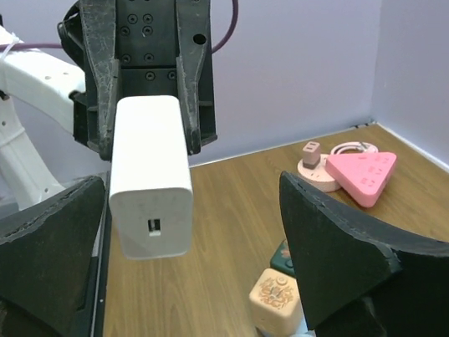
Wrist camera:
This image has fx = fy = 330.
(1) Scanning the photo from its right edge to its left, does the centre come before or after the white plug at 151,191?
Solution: before
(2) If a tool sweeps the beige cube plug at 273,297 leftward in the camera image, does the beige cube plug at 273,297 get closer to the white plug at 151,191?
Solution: yes
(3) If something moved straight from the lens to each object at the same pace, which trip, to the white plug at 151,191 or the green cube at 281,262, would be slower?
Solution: the green cube
